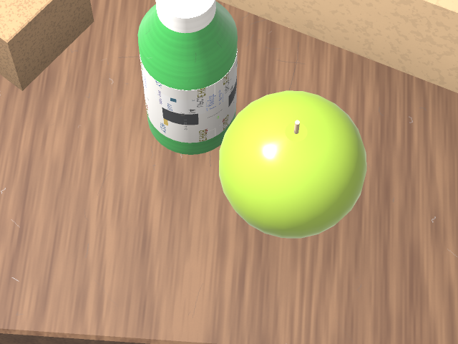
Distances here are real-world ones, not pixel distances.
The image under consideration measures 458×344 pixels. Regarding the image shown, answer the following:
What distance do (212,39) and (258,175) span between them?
73 millimetres

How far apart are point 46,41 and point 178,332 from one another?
0.190 m

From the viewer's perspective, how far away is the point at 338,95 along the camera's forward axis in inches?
26.58

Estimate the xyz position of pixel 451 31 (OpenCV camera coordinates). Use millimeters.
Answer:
(124, -78, 627)

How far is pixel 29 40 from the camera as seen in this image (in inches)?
25.43

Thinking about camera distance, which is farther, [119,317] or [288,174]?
[119,317]

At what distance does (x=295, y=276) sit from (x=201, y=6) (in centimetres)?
16.3

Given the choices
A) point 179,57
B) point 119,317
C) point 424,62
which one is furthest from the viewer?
point 424,62

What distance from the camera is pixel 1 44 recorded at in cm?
63.7

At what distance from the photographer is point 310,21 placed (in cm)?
68.1

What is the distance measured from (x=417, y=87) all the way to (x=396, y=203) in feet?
0.257

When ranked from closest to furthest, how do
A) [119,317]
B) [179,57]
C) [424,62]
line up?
[179,57] → [119,317] → [424,62]

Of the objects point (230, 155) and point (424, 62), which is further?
point (424, 62)

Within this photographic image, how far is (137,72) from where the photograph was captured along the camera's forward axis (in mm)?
682

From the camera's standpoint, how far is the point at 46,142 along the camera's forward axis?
660mm

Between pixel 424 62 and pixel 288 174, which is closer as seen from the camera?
pixel 288 174

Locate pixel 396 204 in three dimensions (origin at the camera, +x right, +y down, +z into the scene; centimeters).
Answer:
(9.5, 1.9, 64.3)

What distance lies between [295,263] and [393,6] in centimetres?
15.4

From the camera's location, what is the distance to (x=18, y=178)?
0.650 m

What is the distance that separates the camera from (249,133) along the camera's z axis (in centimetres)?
58.6

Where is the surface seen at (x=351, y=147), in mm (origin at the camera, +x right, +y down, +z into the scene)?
(64, -12, 588)

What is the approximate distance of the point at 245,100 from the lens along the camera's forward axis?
673 mm

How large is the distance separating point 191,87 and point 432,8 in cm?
14.2
